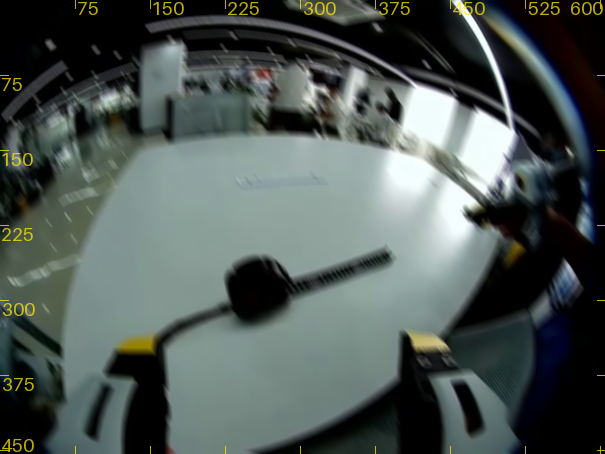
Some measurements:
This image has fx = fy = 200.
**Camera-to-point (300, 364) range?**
The picture puts point (300, 364) at a depth of 230 mm.

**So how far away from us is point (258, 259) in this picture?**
Point (258, 259) sits 255 mm from the camera.

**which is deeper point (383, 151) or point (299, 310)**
Seen from the camera, of point (383, 151) and point (299, 310) the further one is point (383, 151).

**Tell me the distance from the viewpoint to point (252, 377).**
Relative to the camera, point (252, 377) sits at a depth of 209 mm.

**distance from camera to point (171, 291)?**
The z-distance from the camera to point (171, 291) is 276 mm.

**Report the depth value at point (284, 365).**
From the viewpoint of this photo, point (284, 365) is 227 mm away.

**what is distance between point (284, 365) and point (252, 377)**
The vector from point (284, 365) to point (252, 377) has a length of 45 mm.

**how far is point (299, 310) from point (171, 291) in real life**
The distance from point (171, 291) to point (299, 310) is 208 mm.

